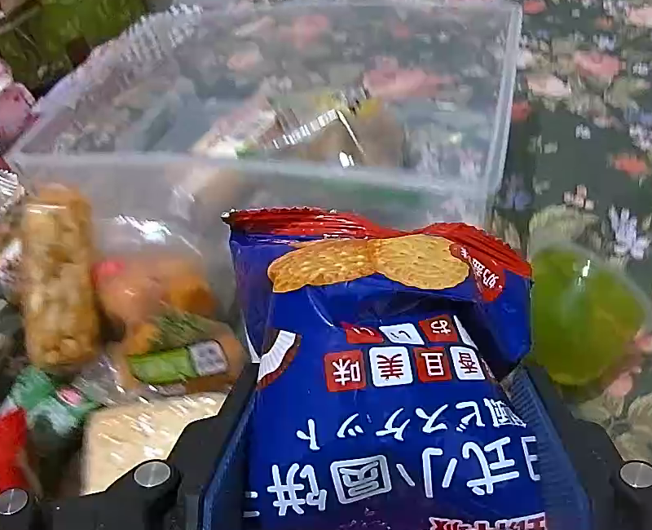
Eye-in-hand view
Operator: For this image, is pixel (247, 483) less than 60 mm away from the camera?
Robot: no
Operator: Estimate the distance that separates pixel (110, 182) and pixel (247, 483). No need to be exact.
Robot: 175 mm
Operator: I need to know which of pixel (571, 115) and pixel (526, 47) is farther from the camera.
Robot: pixel (526, 47)
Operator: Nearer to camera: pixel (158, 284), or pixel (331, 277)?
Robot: pixel (331, 277)
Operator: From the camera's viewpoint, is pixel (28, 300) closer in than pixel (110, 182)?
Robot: yes
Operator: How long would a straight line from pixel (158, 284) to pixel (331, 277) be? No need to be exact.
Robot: 104 mm
